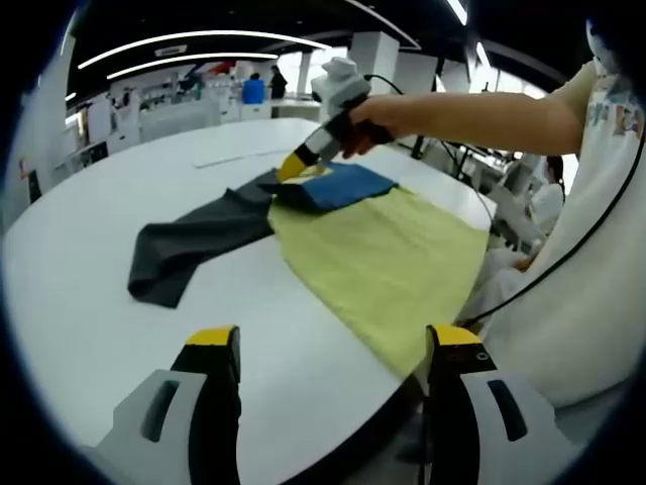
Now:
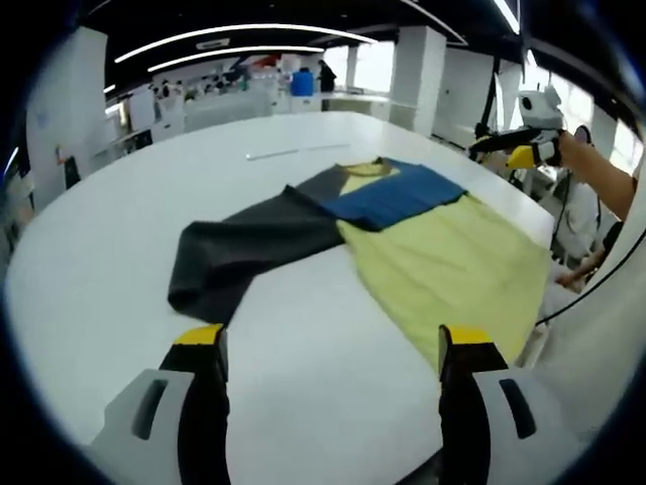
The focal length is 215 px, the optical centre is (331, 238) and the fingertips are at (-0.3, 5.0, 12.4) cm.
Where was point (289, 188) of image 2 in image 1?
[229, 191]
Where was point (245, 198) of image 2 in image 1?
[192, 201]
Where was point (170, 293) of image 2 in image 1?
[129, 284]
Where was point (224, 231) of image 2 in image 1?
[174, 230]
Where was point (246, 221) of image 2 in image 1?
[192, 221]
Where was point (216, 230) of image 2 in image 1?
[167, 230]
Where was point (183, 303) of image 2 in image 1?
[141, 292]
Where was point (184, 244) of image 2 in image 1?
[140, 242]
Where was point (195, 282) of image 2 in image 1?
[150, 273]
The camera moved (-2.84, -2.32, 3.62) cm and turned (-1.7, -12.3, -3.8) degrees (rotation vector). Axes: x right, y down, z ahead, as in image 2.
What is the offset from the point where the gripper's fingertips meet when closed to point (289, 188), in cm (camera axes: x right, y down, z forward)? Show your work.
Same point in image 1: (229, 191)
Lens distortion: small
With the camera's turn undone = (229, 191) rotated by (1.7, 12.3, 3.8) degrees = (284, 183)
Shift in x = 284 - 289 = -5 px, too small to triangulate
Depth by eye ≈ 32.9 cm
Right of the camera ≈ -6.6 cm
Down from the camera ≈ -7.8 cm
From the fingertips = (right, down, depth) - fingertips = (-6.6, -7.8, 32.9) - (-0.3, 5.0, 12.4) = (-6.3, -12.8, 20.5) cm
If I closed now, would that point be between the fingertips? no
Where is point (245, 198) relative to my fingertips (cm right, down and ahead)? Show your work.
Same point in image 1: (192, 201)
Lens distortion: too large to triangulate
Depth by eye ≈ 32.3 cm
Right of the camera ≈ -13.8 cm
Down from the camera ≈ -6.3 cm
From the fingertips = (right, down, depth) - fingertips = (-13.8, -6.3, 32.3) - (-0.3, 5.0, 12.4) = (-13.5, -11.3, 19.9) cm
If I closed now, would that point be between the fingertips? no
